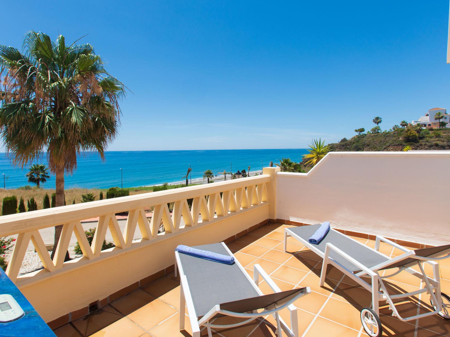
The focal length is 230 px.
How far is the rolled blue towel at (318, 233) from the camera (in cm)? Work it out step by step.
Endpoints: (329, 222), (310, 243)
Actual size ~ 38.4 cm
Size in pixels = sqrt((329 - 310)**2 + (243 - 222)**2) = 28 px
Distance = focal length * actual size / size in pixels = 230 * 38.4 / 28 = 315.4 cm
